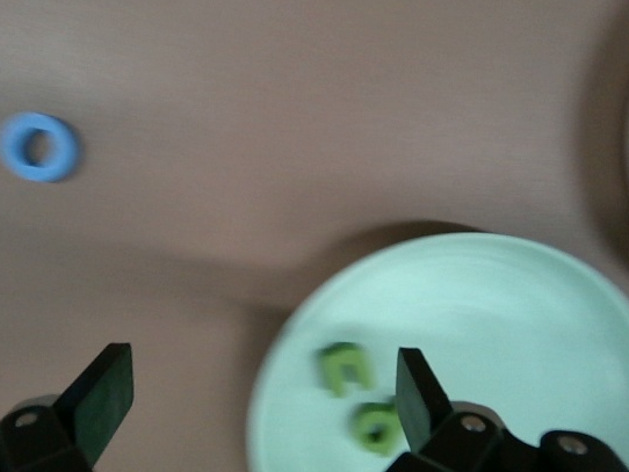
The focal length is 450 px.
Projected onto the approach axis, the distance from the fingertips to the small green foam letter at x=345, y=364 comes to 2.0 inches.
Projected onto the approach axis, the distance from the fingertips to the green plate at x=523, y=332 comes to 2.4 inches.
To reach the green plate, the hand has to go right.
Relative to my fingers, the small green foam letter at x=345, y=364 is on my right.
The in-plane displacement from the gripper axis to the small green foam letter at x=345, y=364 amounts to 1.4 inches to the right and 0.9 inches down.
